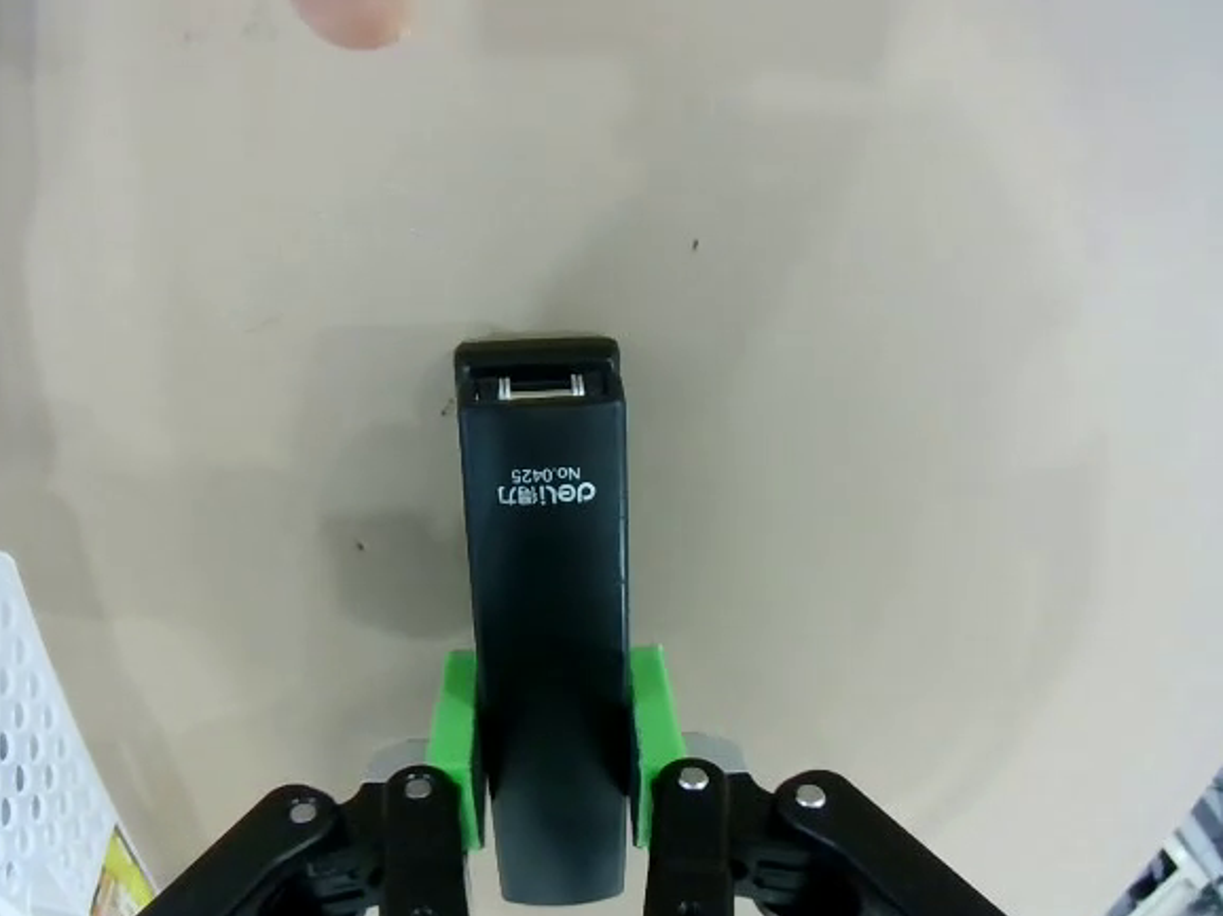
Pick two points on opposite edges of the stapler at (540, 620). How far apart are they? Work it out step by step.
Actual size ≈ 2.5 cm
Edges: (474, 624), (626, 617)
Apparent size = √((626 - 474)² + (624 - 617)²) = 152 px
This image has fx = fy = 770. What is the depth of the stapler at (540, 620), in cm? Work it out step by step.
Distance from the camera = focal length × actual size / apparent size = 770 × 2.5 / 152 = 12.7 cm
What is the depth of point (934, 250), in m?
0.145
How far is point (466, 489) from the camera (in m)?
0.117
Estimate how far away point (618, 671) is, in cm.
12.5
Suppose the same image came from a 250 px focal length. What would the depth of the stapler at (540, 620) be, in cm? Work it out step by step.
Distance from the camera = focal length × actual size / apparent size = 250 × 2.5 / 152 = 4.1 cm
